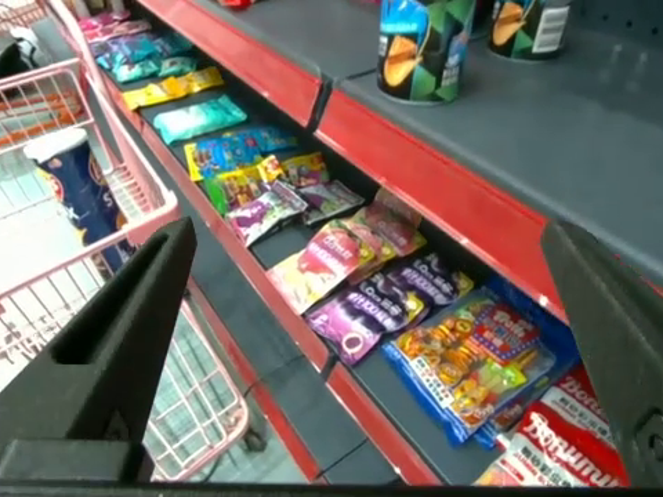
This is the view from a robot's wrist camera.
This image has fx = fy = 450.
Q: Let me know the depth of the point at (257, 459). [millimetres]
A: Approx. 1051 millimetres
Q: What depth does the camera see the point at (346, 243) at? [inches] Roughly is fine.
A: Approx. 30 inches
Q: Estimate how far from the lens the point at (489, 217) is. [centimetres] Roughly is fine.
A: Approx. 27 centimetres
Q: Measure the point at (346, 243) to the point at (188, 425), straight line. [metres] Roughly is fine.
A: Approx. 0.64 metres
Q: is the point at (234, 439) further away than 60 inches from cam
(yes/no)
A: No
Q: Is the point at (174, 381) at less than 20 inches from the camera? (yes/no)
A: No
